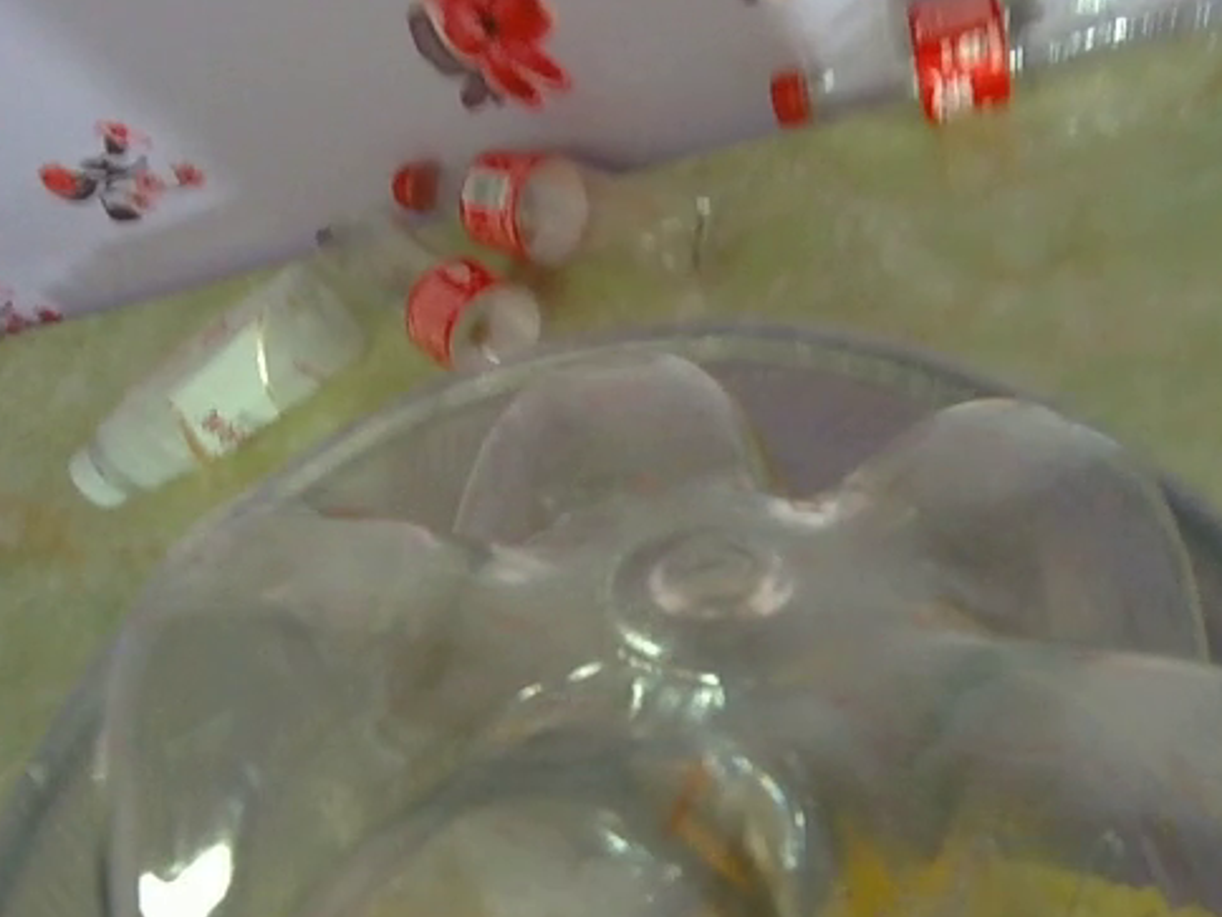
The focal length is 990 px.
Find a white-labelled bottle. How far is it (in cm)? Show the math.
Location: (273, 349)
Edge pixels: (84, 494), (336, 300)
Span in the image = √((336 - 84)² + (494 - 300)²) = 318 px
Actual span ≈ 20.7 cm
Depth = focal length · actual span / span in the image = 990 · 20.7 / 318 = 64.4 cm
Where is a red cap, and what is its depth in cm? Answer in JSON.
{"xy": [788, 89], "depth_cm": 54.5}
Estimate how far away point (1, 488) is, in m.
0.724
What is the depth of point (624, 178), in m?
0.630
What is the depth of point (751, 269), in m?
0.559
